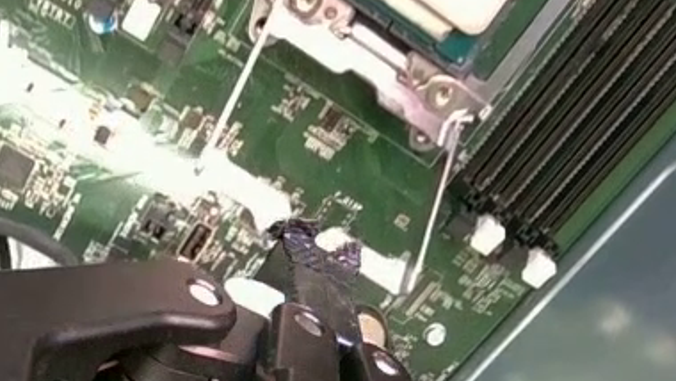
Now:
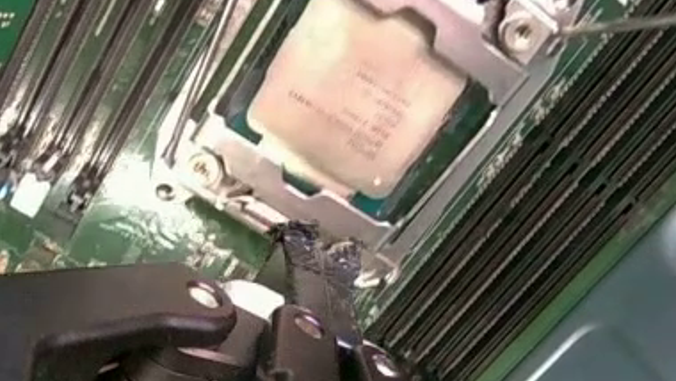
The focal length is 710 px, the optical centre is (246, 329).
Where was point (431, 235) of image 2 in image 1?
[524, 72]
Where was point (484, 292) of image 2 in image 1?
[574, 133]
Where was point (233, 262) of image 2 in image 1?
[328, 104]
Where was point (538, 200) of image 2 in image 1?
[632, 30]
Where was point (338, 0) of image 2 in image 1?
out of view
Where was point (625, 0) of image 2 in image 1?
out of view
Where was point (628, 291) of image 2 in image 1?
out of view
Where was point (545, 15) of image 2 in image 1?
out of view
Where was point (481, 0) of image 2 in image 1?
out of view
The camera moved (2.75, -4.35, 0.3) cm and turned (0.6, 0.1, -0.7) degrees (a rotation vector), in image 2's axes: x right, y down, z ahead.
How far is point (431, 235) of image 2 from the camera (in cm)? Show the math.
Same point in image 1: (524, 72)
Lens distortion: small
Corrected for the turn = (524, 72) rotated by (-0.6, -0.1, 0.7) degrees = (525, 84)
Shift in y = 84 - 235 = -151 px
Pixels from centre = 84 - 329 = -245 px
Depth = (focal length * move down - pixels from centre * move ahead) / shift = (710 * (-4.35) - (-245) * 0.3) / (-151) = (-3088.5 - (-73.5)) / (-151) = -3015 / (-151) = 20.0 cm
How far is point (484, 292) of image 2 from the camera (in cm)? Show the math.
Same point in image 1: (574, 133)
Lens distortion: small
Corrected for the turn = (574, 133) rotated by (-0.6, -0.1, 0.7) degrees = (574, 145)
Shift in y = 145 - 292 = -147 px
Pixels from centre = 145 - 329 = -184 px
Depth = (focal length * move down - pixels from centre * move ahead) / shift = (710 * (-4.35) - (-184) * 0.3) / (-147) = (-3088.5 - (-55.2)) / (-147) = -3033.3 / (-147) = 20.6 cm
